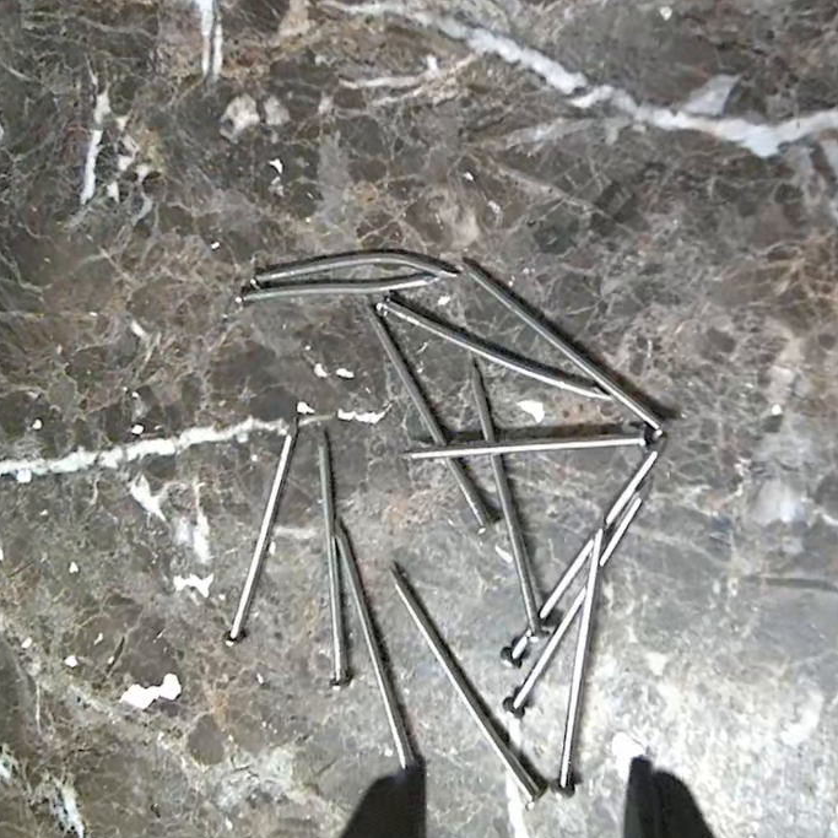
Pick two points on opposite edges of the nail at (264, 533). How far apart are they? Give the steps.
Actual size: about 7.6 cm
Opposite edges: (233, 643), (296, 422)
Size in the image = sqrt((296 - 233)^2 + (643 - 422)^2) = 230 px
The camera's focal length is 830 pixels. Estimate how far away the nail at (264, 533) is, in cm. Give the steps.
Depth = focal length * actual size / size in the image = 830 * 7.6 / 230 = 27.4 cm
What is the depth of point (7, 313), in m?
0.33
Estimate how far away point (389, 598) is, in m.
0.25
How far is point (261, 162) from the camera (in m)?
0.27
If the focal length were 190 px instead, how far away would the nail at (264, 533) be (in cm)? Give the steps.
Depth = focal length * actual size / size in the image = 190 * 7.6 / 230 = 6.3 cm
